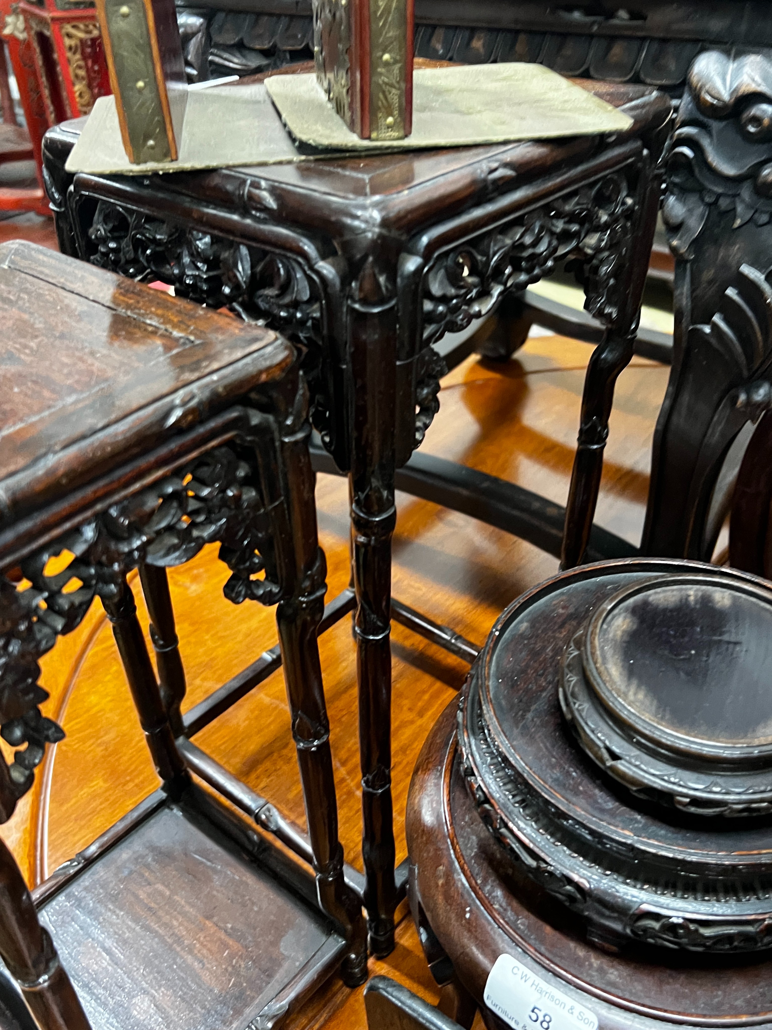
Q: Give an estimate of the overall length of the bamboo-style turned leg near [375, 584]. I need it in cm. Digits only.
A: 45.5
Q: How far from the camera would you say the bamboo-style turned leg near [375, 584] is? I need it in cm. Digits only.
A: 80.2
